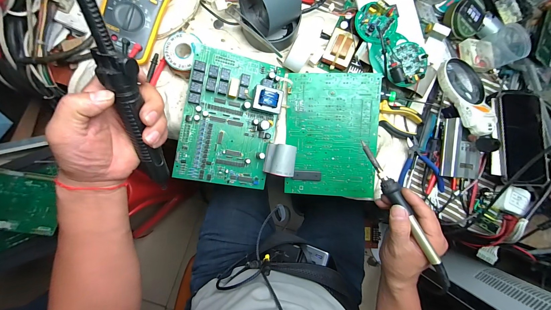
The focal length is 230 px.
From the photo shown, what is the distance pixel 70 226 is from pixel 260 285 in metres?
0.265

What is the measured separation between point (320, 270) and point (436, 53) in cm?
44.3

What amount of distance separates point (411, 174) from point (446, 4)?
1.078 feet

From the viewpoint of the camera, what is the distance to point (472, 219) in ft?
1.482

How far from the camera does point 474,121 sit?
38.4cm

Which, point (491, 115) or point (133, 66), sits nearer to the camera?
point (133, 66)

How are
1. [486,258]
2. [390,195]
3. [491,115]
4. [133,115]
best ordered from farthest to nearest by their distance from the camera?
[486,258]
[491,115]
[390,195]
[133,115]

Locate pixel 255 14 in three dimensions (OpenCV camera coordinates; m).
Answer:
(-0.035, -0.249, 0.416)

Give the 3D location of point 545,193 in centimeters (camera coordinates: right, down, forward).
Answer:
(47.7, 6.8, 41.4)

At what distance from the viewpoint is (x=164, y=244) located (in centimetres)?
104.5

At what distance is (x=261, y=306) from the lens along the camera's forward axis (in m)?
0.337

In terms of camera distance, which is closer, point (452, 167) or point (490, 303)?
point (452, 167)

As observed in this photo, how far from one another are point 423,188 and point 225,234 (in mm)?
419

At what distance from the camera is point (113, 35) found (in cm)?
38.7

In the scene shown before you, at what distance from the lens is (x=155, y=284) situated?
1031 millimetres

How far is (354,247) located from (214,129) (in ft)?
1.467

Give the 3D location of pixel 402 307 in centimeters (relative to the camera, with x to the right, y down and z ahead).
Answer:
(18.6, 22.4, 34.3)

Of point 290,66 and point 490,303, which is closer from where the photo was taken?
point 290,66

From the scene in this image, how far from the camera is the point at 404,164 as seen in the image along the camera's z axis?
0.429 metres

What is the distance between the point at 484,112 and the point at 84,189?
0.575 meters

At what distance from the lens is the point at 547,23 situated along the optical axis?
0.435 meters

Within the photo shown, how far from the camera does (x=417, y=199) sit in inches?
12.12

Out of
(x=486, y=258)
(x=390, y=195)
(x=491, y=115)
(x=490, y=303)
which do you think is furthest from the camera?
(x=490, y=303)
